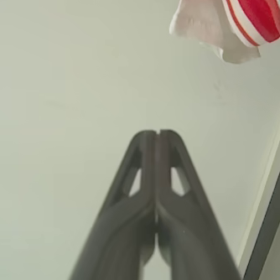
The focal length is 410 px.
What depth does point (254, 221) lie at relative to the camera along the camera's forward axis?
2.674ft

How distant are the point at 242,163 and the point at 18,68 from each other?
1.388 ft

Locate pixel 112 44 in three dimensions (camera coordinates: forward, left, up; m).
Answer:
(0.624, 0.040, 0.146)

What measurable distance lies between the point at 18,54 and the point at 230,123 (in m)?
0.365

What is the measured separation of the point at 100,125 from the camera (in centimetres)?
68.9

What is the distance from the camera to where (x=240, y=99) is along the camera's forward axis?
68.6 cm

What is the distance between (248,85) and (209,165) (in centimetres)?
16.7

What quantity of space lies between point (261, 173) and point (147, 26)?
1.178ft

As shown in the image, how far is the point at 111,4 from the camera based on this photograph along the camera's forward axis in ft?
1.949

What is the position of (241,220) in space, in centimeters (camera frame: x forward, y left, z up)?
(81.9, -20.7, -16.4)

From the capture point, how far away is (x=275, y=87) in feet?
2.232

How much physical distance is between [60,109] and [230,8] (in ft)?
1.370

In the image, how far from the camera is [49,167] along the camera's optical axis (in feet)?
2.365

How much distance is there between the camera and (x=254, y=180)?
2.537 ft

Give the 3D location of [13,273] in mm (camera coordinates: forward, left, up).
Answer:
(832, 249, -266)

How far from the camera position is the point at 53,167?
0.721m

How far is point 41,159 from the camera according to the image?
0.711m
